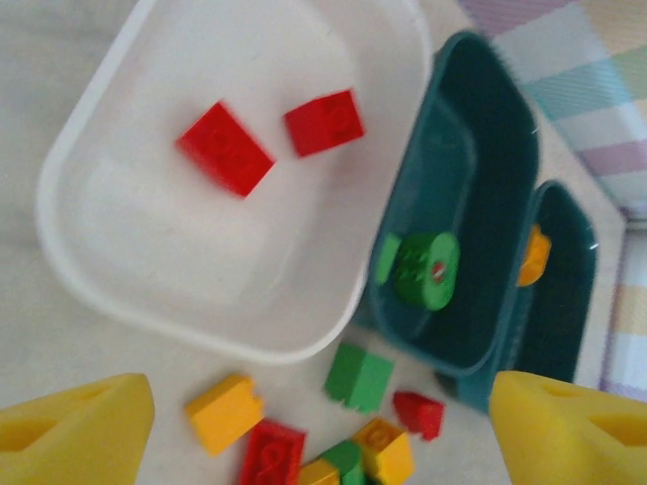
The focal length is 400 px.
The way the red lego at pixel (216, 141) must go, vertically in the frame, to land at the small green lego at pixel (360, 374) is down.
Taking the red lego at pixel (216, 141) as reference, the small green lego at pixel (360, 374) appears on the right side in the photo.
